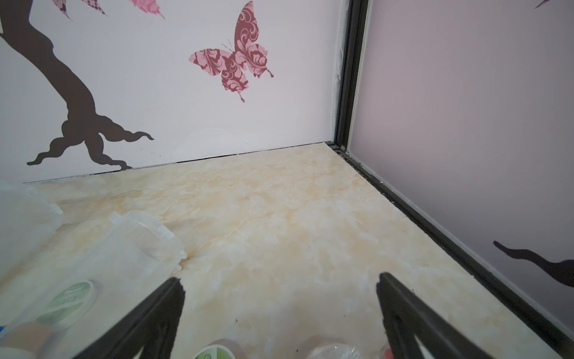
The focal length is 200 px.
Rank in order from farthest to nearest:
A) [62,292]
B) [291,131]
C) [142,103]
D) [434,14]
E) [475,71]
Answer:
[291,131], [142,103], [434,14], [475,71], [62,292]

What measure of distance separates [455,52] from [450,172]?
164 mm

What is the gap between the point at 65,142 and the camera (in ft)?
1.451

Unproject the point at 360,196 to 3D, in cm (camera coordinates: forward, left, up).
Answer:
(36.0, -14.5, -3.9)

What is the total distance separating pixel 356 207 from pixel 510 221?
18.4 cm

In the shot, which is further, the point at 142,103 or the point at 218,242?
the point at 142,103

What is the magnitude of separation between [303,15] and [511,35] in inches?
14.61

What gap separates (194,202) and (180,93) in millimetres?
259

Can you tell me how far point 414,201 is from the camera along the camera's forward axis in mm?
389

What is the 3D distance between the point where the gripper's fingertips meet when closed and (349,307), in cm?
15.3

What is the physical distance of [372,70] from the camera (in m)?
0.450

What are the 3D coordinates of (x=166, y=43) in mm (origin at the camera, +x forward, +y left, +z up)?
(426, 241, 254)

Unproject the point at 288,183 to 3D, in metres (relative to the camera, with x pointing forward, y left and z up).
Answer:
(0.402, -0.018, -0.021)

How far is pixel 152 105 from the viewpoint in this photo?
1.518ft

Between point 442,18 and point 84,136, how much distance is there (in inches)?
27.93

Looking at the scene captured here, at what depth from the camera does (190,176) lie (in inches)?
17.12

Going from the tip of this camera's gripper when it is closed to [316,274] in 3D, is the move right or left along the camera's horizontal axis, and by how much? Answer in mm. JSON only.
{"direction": "right", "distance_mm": 43}

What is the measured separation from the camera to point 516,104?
23.4cm

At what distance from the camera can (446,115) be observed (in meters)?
0.311

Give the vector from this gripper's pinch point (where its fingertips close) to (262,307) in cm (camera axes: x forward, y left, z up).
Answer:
(11.3, 1.8, -8.0)

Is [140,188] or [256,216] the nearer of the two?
[256,216]

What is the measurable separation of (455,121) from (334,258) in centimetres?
26.3

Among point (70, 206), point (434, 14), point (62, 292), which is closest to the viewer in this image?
point (62, 292)

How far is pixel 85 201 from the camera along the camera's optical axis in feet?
1.209

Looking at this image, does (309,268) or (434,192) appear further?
(434,192)

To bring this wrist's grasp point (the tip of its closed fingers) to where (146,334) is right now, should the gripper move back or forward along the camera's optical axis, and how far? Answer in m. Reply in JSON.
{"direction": "back", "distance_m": 0.027}

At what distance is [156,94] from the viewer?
456 mm
